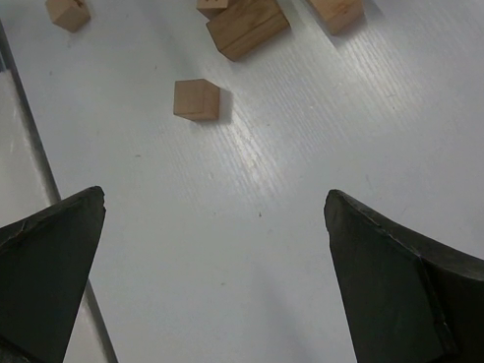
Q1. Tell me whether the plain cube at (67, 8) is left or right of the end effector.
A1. left

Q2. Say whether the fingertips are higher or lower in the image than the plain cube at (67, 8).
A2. lower

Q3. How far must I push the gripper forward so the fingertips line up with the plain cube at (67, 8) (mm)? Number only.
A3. 288

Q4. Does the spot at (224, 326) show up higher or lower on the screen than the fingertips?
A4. lower

